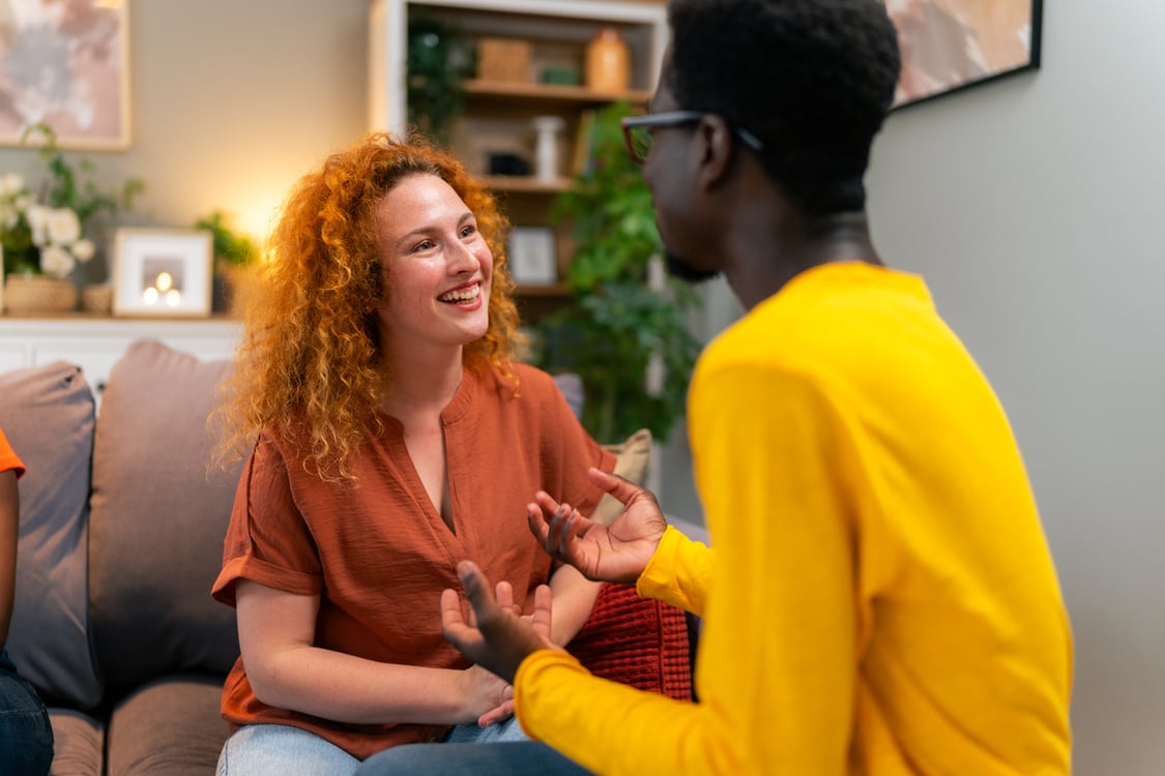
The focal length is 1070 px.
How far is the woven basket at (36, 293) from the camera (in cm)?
358.2
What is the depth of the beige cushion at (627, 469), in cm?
190.6
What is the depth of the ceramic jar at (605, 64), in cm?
394.9
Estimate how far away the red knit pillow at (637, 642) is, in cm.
154.5
